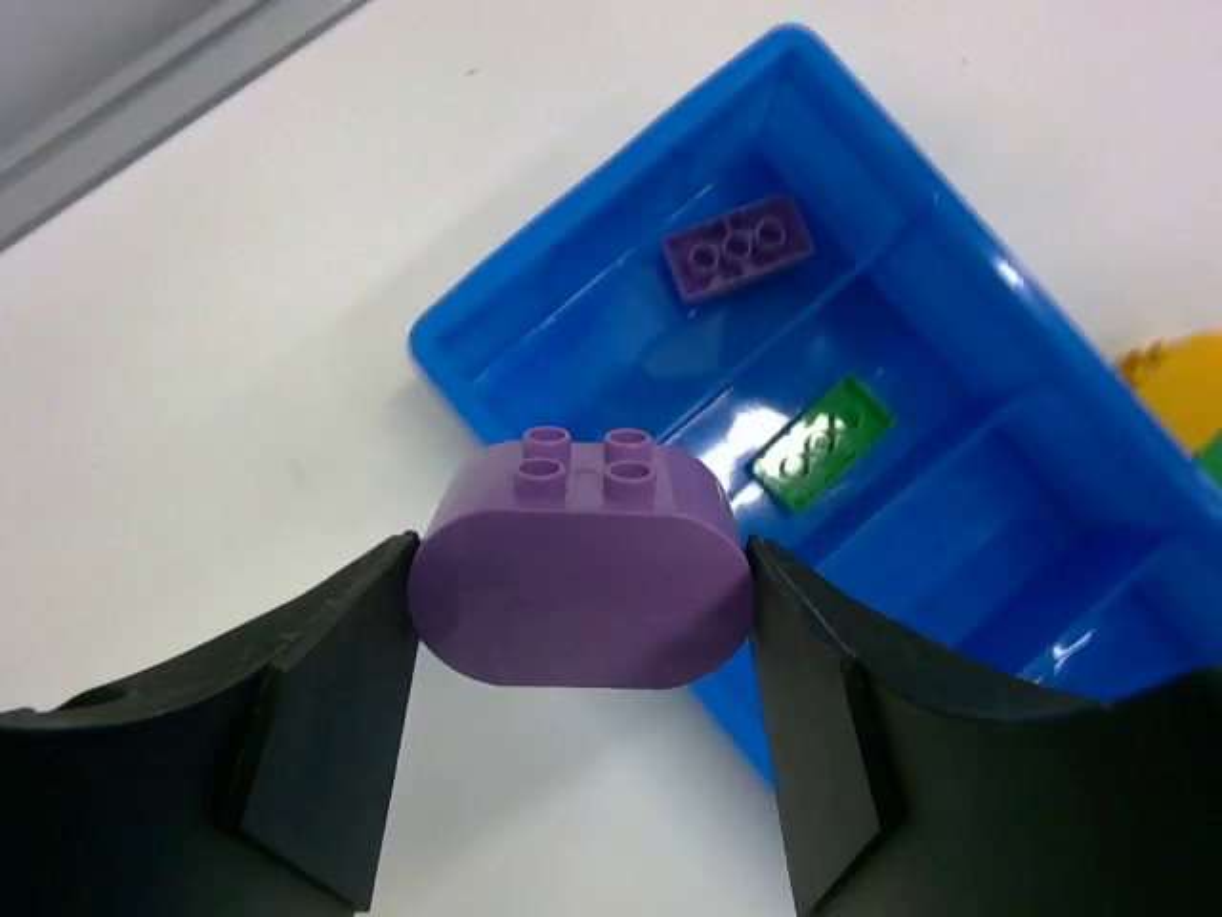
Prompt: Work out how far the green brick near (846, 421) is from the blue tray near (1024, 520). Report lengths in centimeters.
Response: I'd say 9.8 centimeters.

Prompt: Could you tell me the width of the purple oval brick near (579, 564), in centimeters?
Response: Just about 5.8 centimeters.

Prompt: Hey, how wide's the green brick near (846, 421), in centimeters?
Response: The green brick near (846, 421): about 3.2 centimeters.

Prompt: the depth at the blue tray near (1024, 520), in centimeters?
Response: 35.2 centimeters from the camera.

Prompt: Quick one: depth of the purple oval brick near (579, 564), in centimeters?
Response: About 13.1 centimeters from the camera.

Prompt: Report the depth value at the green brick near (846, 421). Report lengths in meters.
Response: I'd estimate 0.347 meters.

